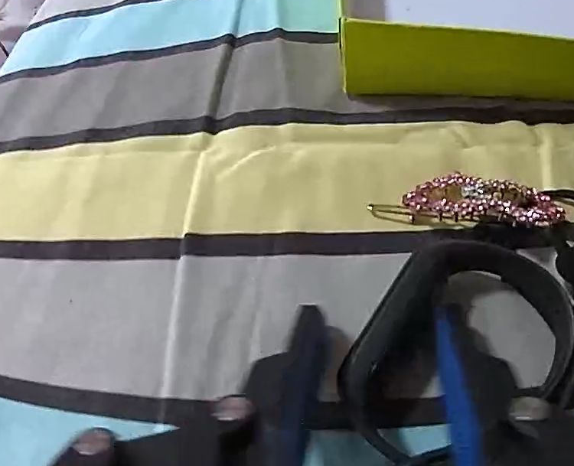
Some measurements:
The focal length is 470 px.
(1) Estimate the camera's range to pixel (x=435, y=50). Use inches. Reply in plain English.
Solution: 5.7 inches, roughly.
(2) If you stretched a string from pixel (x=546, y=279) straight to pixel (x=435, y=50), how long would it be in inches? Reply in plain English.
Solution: The distance is about 3.3 inches.
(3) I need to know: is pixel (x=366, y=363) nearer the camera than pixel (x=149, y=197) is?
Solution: yes
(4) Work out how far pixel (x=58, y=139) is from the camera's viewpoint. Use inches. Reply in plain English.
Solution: Somewhere near 7.3 inches.
